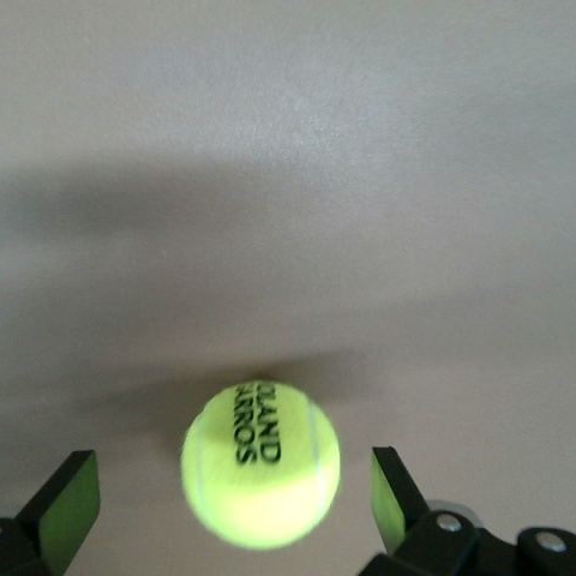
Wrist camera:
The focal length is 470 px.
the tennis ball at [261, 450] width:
6.1 centimeters.
